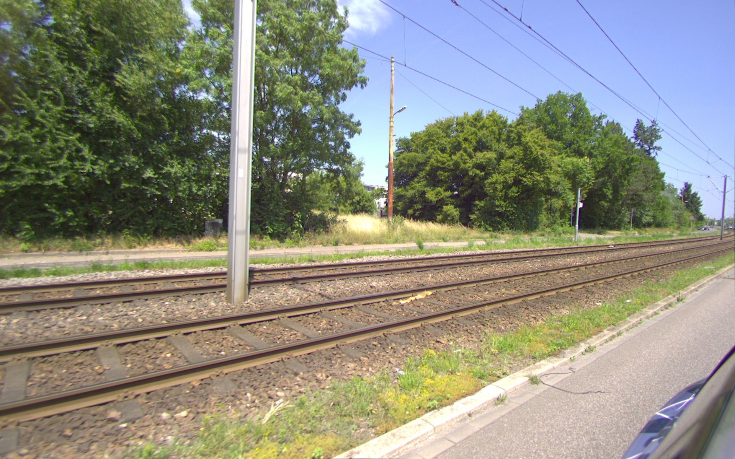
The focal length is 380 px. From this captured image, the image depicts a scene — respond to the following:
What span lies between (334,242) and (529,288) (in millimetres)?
12135

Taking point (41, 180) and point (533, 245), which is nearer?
point (41, 180)

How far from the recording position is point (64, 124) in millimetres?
13073

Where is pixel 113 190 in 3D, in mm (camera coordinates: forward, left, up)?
(13824, 9050, 1203)

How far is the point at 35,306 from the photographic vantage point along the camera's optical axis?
5.44 meters

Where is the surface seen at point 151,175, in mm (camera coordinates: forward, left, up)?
(13443, 7465, 1681)

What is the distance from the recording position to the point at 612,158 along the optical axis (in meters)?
49.1

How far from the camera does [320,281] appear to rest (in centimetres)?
833

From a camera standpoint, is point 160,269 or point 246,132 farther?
point 160,269

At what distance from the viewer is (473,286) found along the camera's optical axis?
28.0ft

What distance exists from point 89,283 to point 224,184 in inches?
393

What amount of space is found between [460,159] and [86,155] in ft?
91.6

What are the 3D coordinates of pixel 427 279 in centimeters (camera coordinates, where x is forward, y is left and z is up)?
(904, -154, -125)

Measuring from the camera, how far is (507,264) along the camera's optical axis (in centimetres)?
1242

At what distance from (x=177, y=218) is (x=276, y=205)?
172 inches

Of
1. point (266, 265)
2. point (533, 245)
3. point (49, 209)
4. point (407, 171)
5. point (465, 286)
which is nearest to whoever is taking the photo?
point (465, 286)

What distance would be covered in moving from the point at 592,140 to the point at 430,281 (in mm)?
57670

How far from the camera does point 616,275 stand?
10453mm

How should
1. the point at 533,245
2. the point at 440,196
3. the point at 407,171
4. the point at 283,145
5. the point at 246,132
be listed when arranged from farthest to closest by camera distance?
the point at 407,171 > the point at 440,196 > the point at 533,245 > the point at 283,145 > the point at 246,132

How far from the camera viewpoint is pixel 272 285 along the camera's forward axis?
759 centimetres

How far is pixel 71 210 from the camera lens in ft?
43.1

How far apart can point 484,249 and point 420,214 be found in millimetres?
22798

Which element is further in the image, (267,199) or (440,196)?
(440,196)
